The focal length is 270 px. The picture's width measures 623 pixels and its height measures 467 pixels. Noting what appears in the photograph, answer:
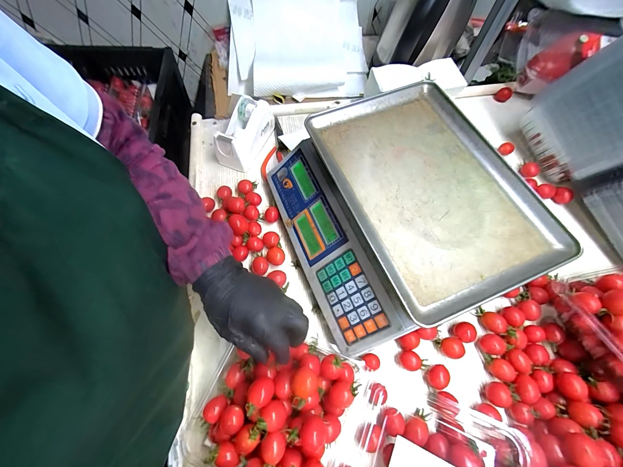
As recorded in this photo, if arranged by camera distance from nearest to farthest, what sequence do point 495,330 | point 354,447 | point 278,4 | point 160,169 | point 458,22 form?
point 160,169, point 354,447, point 495,330, point 458,22, point 278,4

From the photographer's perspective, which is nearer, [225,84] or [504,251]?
[504,251]

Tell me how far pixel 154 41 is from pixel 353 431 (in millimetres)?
907

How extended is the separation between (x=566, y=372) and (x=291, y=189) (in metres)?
0.447

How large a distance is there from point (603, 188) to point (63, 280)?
66.5cm

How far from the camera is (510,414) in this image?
342 mm

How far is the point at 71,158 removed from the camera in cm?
16.8

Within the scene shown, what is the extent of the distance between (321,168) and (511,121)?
443mm

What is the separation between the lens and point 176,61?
0.712m

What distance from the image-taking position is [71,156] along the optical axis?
168 millimetres

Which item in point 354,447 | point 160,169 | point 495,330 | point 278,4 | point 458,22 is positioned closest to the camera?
point 160,169

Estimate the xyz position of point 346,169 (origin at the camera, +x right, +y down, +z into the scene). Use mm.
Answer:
(50, -90, 381)

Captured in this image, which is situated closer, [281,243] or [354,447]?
[354,447]

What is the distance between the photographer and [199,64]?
2.395 feet

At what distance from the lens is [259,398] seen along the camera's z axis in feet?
0.951

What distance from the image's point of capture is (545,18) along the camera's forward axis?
51.9 centimetres

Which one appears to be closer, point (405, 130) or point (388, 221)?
point (388, 221)

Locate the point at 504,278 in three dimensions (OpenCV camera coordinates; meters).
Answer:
(0.219, 0.051, 0.305)

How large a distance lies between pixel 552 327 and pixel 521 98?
18.91 inches

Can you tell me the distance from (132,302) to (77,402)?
65 mm

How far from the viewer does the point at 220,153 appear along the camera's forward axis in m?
0.511

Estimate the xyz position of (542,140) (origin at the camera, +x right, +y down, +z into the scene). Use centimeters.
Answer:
(41.7, -16.8, 48.6)

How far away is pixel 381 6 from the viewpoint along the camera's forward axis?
23.67 inches
